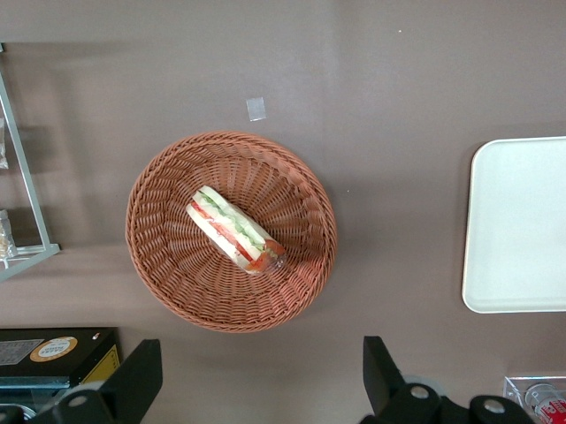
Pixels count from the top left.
How far apart are the tray at (517, 225) and the basket at (168, 265) in real space, point to point (cm)?
Answer: 52.7
Can you tell me which is farther away, the sandwich at (233, 230) or the spot at pixel (452, 273)?
Answer: spot at pixel (452, 273)
Taking depth into account, what's the distance between the sandwich at (233, 230) and the spot at pixel (285, 382) (cm)?
Answer: 32.8
How far away from the viewer does the basket at (168, 265) sit (cm)?
Answer: 53.0
